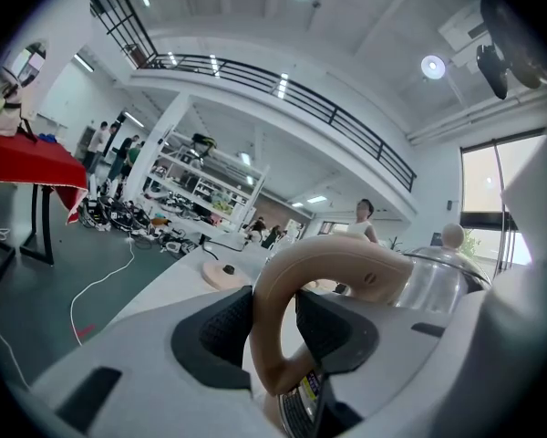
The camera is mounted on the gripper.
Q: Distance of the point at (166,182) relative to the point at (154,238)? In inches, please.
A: 40.1 inches
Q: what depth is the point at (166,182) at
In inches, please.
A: 78.4 inches
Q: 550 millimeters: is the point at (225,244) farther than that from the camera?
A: Yes
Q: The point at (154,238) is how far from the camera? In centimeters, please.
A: 154.9 centimeters
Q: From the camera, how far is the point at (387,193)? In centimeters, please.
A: 225.1 centimeters
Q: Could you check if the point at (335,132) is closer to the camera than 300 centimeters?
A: Yes
